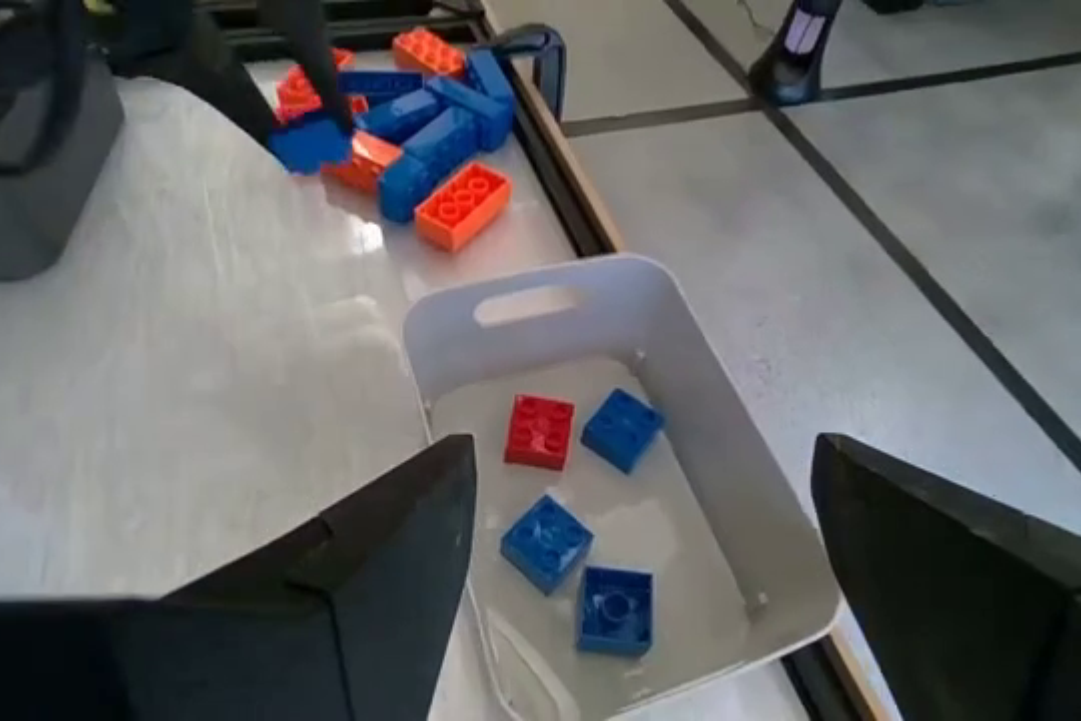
I'd like to know the width of the red block at 539,437. Measure in inches.
Answer: 1.3 in
Is the blue block at 547,539's width under 0.53 in? Yes or no?
Answer: No
From this vantage point, how far off is the blue block at 547,539 (inches)?
Answer: 11.9 in
